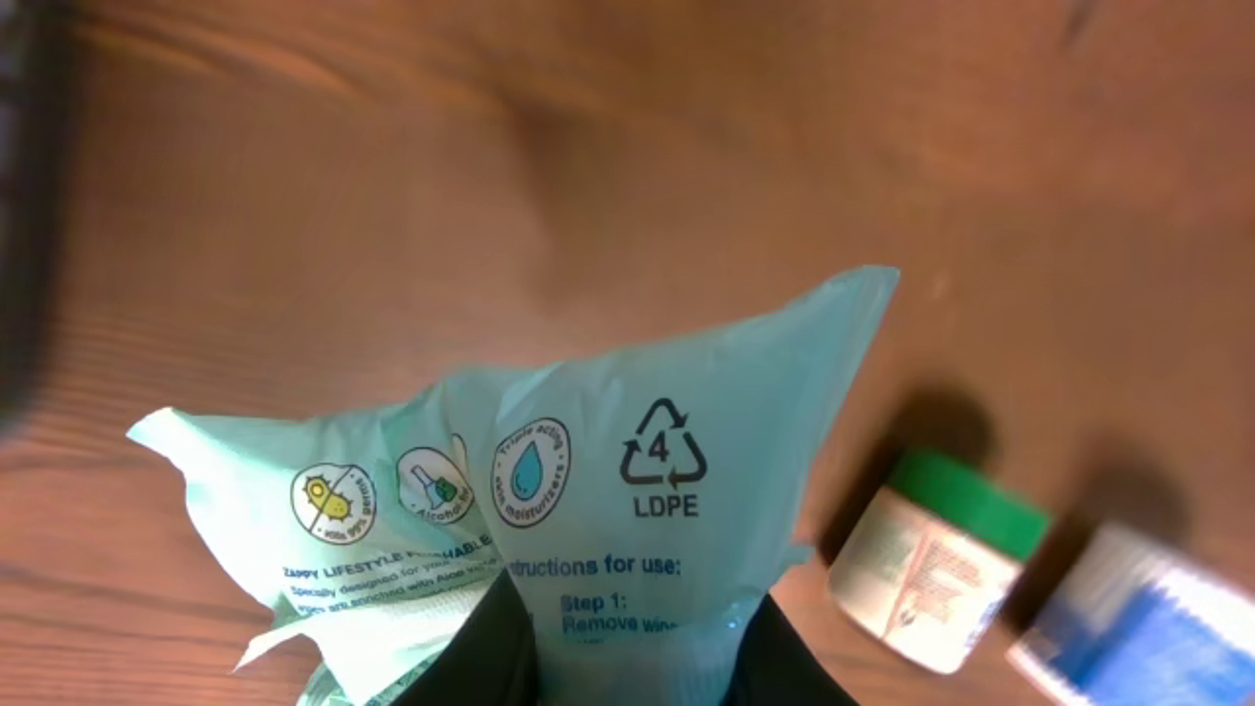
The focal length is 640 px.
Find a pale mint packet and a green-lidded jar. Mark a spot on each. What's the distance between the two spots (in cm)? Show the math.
Pale mint packet: at (642, 448), depth ≈ 7.8 cm
Green-lidded jar: at (948, 536), depth ≈ 26.8 cm
Gap across the image ≈ 14.8 cm
Depth gap = 26.8 - 7.8 = 19.0 cm
Total distance = √(gap across the image² + depth gap²) = √(14.8² + 19.0²) = 24.1 cm
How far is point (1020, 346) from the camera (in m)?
0.314
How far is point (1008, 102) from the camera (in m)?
0.298
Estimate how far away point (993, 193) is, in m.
0.303
